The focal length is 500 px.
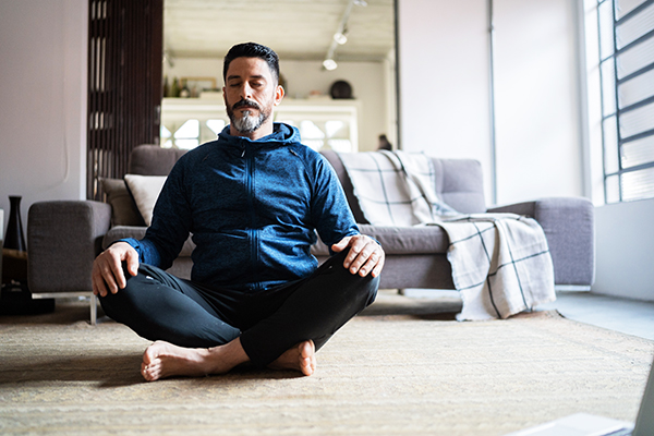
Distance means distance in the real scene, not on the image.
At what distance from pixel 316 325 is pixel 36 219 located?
168cm

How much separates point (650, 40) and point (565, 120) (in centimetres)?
86

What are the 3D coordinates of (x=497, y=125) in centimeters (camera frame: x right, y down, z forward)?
(133, -72, 392)

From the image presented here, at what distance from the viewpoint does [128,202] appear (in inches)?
102

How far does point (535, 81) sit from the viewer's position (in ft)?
13.0

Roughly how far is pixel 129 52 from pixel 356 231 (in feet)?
11.2

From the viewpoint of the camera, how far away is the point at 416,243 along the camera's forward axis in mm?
2383

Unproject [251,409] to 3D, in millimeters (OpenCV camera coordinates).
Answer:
(-152, 383, 1002)

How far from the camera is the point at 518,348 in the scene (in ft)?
5.34

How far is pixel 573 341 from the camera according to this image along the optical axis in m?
1.72

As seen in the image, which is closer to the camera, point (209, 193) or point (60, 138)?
point (209, 193)

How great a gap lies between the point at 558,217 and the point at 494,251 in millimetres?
402

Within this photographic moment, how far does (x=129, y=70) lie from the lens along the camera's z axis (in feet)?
13.3

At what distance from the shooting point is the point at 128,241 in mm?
1272

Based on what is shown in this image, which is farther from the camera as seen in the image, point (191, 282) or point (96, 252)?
point (96, 252)

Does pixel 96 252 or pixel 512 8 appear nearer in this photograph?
pixel 96 252

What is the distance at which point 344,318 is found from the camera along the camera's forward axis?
1290 millimetres

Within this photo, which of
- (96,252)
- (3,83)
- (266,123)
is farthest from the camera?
(3,83)

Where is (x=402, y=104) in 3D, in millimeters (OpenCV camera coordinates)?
(597, -897, 3943)

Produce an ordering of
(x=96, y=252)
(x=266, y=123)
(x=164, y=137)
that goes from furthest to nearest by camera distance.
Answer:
(x=164, y=137), (x=96, y=252), (x=266, y=123)

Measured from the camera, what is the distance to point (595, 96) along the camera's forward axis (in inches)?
150

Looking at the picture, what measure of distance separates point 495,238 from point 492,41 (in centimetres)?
221

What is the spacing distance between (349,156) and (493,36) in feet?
6.05
